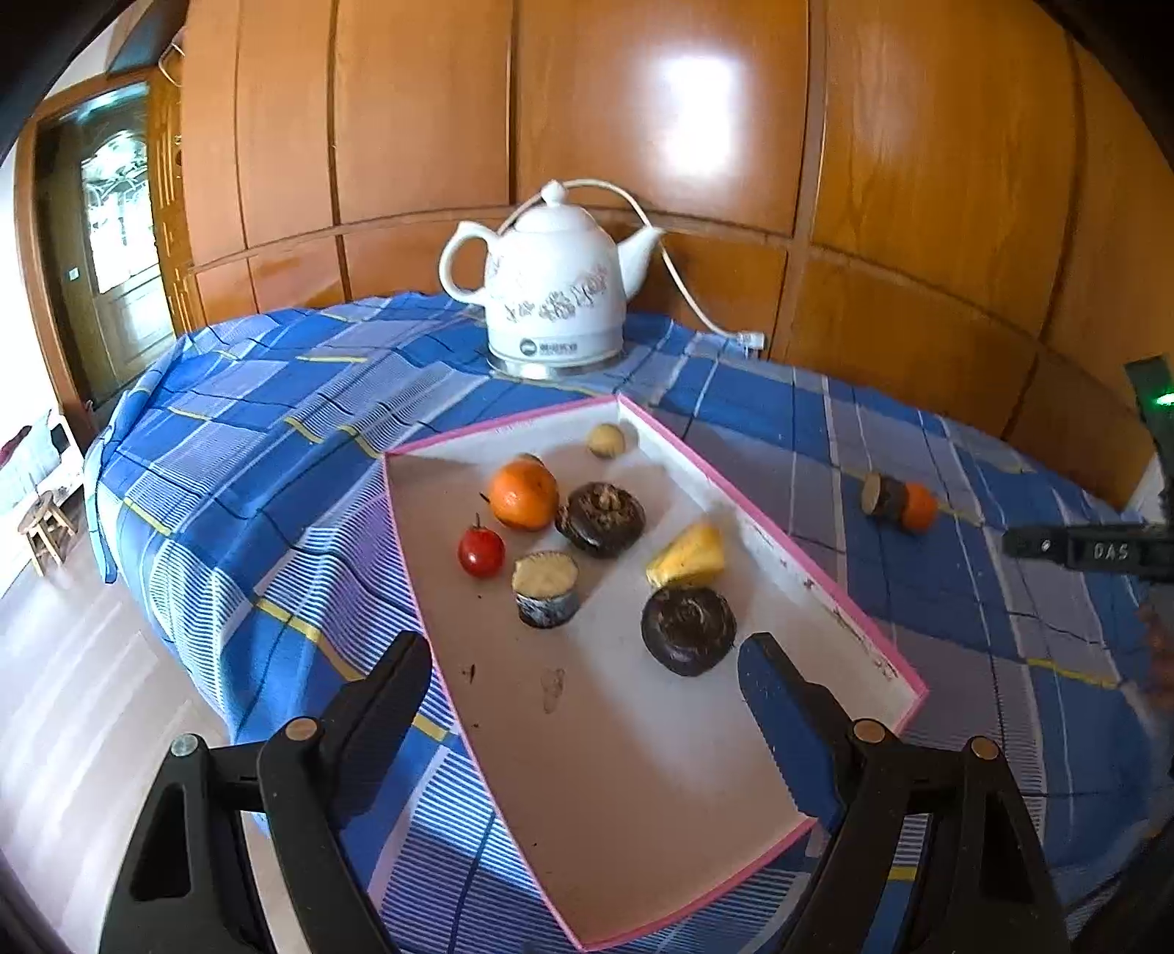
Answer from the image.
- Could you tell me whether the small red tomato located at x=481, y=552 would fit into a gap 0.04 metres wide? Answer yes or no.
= yes
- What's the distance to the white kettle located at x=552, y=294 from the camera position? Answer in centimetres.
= 38.1
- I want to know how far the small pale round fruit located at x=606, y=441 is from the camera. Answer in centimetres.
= 31.0
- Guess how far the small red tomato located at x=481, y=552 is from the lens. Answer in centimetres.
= 22.9
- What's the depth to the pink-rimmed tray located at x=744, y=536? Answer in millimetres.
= 257
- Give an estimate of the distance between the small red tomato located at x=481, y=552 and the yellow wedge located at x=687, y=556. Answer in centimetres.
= 10.5
